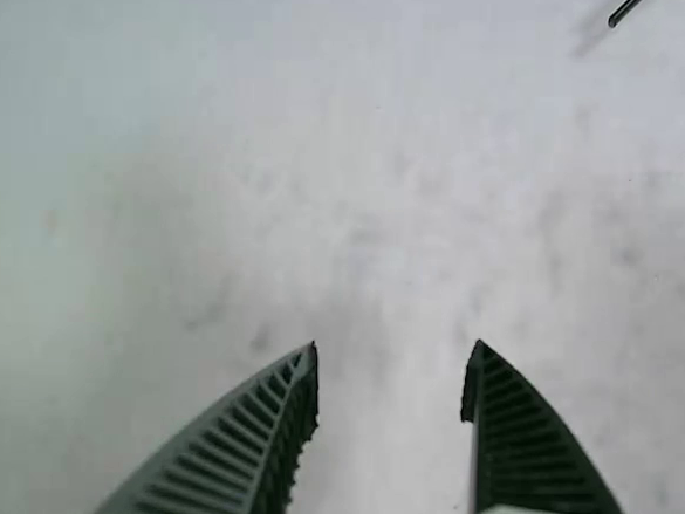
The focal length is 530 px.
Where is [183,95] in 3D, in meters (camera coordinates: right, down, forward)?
(-0.060, -0.061, 0.201)

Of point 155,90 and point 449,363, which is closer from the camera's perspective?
point 449,363

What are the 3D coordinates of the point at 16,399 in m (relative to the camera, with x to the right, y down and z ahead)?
(-0.109, 0.048, 0.177)

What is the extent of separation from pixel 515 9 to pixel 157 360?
17.2cm

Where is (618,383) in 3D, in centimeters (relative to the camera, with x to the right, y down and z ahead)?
(8.0, 3.6, 15.5)

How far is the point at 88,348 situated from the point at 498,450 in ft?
0.47

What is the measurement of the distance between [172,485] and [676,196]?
164 mm

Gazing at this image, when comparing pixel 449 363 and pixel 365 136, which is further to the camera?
pixel 365 136

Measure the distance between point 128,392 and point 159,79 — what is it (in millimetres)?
117

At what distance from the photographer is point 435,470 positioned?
155mm

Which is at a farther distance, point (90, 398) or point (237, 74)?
point (237, 74)

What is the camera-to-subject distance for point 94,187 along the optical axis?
19.6 centimetres

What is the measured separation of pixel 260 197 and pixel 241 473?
114mm

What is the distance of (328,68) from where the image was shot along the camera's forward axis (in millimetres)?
195

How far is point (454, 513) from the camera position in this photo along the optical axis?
151 mm

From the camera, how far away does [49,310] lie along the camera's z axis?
18.5cm

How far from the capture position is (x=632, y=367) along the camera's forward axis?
15.6 centimetres

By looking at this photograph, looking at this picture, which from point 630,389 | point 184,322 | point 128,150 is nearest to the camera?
point 630,389

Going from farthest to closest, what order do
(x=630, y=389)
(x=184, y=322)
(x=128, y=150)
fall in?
(x=128, y=150), (x=184, y=322), (x=630, y=389)

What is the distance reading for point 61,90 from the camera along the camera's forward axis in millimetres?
209

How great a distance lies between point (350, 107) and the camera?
0.19m

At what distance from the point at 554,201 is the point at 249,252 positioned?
0.10 meters

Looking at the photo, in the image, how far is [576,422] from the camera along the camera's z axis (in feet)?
0.50
